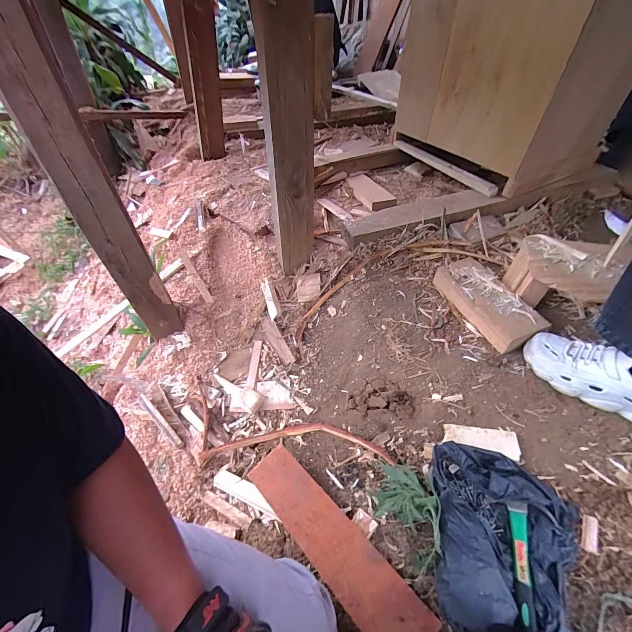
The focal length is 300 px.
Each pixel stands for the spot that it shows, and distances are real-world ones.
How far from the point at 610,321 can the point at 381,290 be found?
47.9 cm

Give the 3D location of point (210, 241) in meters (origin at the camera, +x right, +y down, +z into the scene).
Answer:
(-0.355, -0.250, 1.020)

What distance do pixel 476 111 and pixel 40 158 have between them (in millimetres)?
1173

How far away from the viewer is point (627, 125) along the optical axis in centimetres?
130.3

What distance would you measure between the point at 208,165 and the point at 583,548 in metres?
1.695

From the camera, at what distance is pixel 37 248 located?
78.52 inches

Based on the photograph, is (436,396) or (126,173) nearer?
(436,396)

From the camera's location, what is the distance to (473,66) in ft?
3.032

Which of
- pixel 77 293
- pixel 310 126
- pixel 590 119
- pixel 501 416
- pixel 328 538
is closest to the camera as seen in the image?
pixel 328 538

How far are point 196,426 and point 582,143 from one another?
1.523 m

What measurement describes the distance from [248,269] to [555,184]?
1104 millimetres

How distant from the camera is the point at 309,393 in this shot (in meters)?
0.787

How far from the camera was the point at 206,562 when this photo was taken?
413 millimetres

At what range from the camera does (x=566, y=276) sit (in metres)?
0.663

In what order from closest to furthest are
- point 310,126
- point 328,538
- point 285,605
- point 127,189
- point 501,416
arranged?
point 285,605 → point 328,538 → point 501,416 → point 310,126 → point 127,189

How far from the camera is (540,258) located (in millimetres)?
705

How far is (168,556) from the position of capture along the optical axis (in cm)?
34.6

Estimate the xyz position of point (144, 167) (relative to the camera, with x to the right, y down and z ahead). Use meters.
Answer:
(-1.107, -0.959, 1.958)

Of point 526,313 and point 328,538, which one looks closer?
point 328,538

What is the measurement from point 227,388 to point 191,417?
0.400 feet

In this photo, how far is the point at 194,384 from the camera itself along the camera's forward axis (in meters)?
0.847

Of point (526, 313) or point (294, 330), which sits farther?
point (294, 330)

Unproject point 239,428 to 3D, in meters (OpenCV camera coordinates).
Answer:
(-0.198, 0.292, 0.786)
